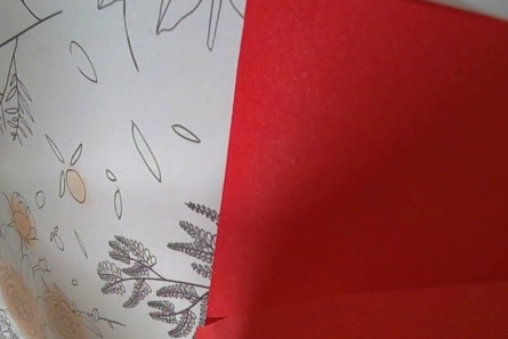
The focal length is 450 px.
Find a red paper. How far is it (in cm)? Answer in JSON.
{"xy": [416, 139], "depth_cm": 5.3}
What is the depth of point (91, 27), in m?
0.088
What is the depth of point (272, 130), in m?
0.067
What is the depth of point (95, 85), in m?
0.094
